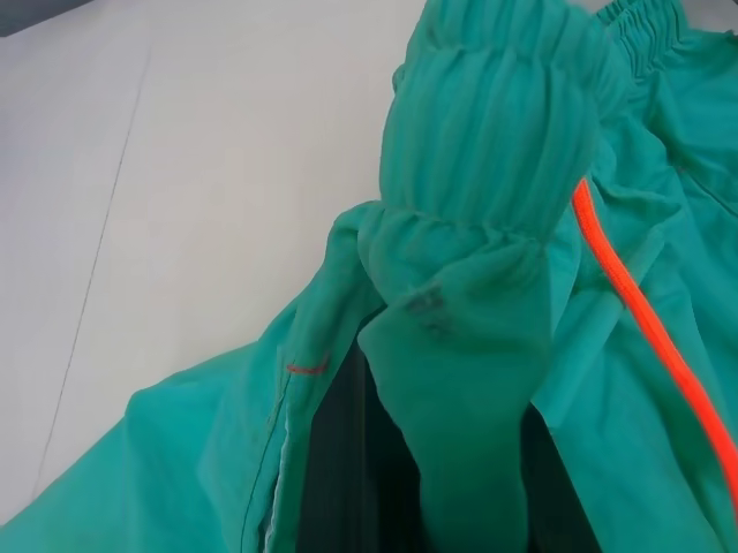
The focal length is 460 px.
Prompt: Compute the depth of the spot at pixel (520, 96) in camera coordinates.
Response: around 0.062 metres

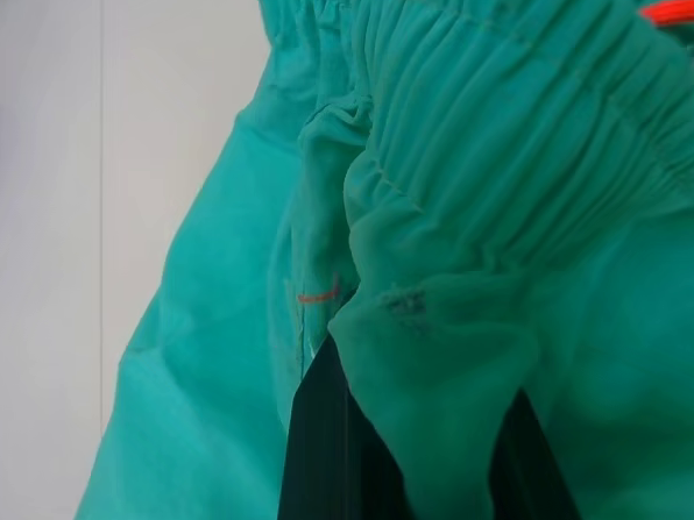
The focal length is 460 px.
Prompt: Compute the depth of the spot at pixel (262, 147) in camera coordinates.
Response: around 0.157 metres

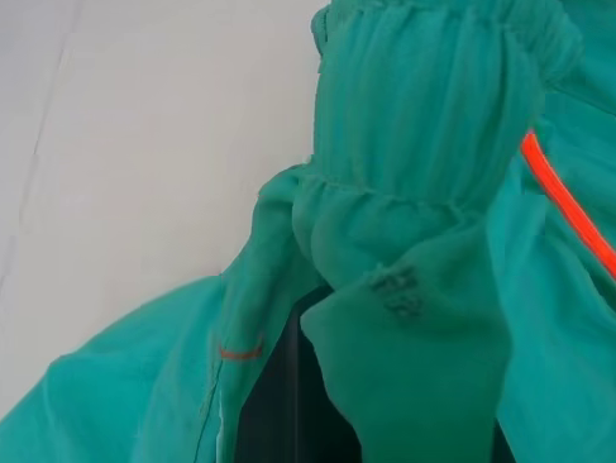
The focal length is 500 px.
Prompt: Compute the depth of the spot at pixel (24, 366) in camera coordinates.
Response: around 0.227 metres

